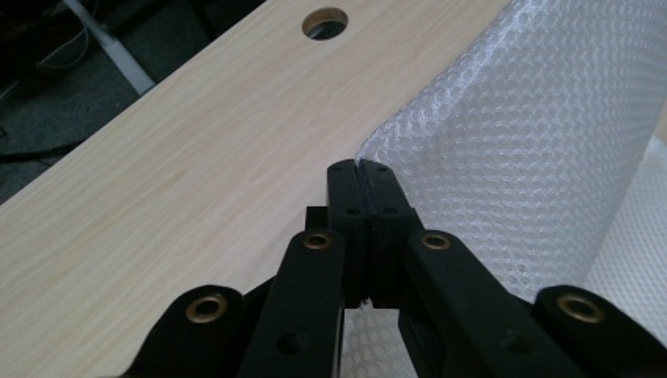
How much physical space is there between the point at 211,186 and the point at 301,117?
3.99 inches

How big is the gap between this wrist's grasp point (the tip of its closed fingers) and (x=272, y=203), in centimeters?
18.0

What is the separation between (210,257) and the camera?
270 millimetres

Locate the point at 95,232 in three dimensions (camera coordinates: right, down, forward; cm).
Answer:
(-20.8, 3.8, 29.6)

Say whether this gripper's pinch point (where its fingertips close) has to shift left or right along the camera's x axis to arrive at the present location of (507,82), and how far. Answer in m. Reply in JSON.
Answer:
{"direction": "right", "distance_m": 0.060}

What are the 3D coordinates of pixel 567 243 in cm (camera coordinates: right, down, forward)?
(11.9, 2.7, 17.2)

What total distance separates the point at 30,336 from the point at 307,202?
239 mm

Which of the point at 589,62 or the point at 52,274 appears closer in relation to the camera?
the point at 589,62

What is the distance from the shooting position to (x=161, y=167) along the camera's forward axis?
0.314 metres

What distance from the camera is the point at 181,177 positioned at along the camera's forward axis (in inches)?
12.07

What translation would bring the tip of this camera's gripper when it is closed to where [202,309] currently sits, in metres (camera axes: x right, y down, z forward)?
(-0.033, 0.019, -0.051)

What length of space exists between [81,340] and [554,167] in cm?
33.5

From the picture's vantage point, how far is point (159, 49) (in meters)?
1.429

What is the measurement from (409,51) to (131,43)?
156.6 centimetres

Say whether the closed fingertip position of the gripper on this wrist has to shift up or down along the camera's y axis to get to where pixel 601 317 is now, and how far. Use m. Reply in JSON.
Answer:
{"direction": "down", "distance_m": 0.019}

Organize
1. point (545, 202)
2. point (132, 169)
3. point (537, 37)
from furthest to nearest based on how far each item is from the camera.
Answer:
point (132, 169), point (545, 202), point (537, 37)

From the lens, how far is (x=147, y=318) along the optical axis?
0.845 feet

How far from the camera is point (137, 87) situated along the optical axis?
53.63 inches

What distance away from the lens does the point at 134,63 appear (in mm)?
1417

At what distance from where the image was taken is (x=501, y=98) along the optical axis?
136mm

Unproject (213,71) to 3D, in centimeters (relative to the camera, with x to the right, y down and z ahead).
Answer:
(-12.7, -12.3, 35.7)

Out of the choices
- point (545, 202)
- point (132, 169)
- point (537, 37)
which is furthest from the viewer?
point (132, 169)

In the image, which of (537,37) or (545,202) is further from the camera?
(545,202)

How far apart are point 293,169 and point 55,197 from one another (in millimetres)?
231

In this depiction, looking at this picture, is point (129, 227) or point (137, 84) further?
point (137, 84)

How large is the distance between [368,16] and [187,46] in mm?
1302

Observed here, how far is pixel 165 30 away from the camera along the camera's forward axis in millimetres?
1473
